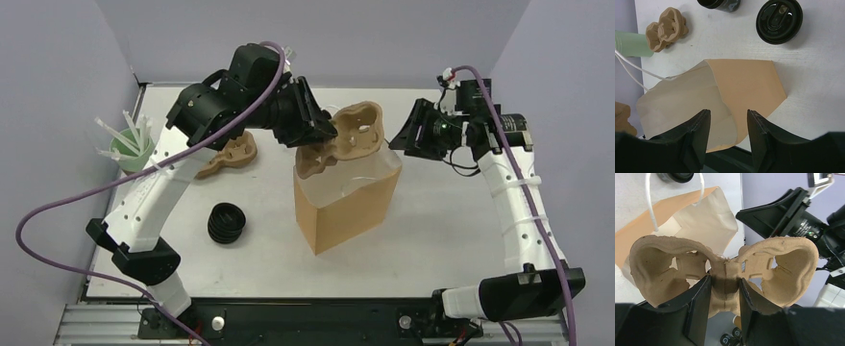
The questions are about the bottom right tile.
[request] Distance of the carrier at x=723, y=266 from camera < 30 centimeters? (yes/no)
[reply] yes
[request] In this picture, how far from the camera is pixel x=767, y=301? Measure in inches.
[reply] 3.1 inches
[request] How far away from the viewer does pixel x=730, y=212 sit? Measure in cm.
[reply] 31.4 centimeters
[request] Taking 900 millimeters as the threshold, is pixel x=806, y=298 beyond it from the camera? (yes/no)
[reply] no
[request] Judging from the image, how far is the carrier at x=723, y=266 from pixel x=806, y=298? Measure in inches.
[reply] 27.7 inches
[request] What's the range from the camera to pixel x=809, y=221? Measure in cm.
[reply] 24.8 centimeters
